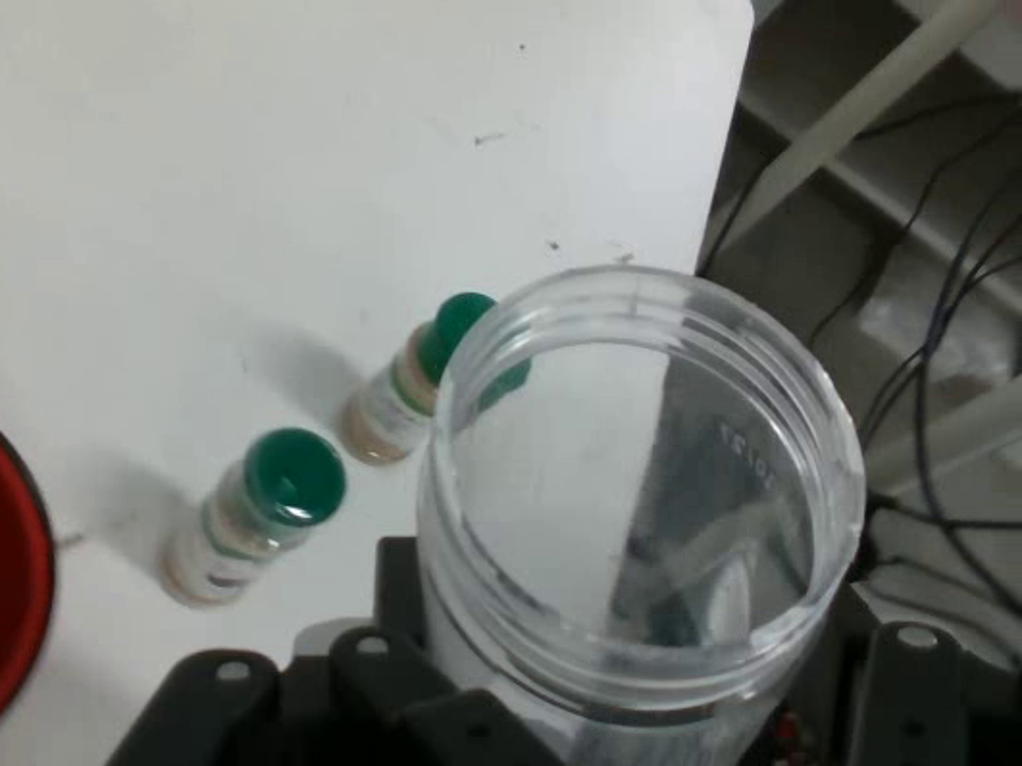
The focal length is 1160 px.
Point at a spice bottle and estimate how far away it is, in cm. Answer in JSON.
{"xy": [283, 489], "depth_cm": 38.9}
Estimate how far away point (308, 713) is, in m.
0.140
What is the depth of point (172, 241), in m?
0.530
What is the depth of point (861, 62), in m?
1.435
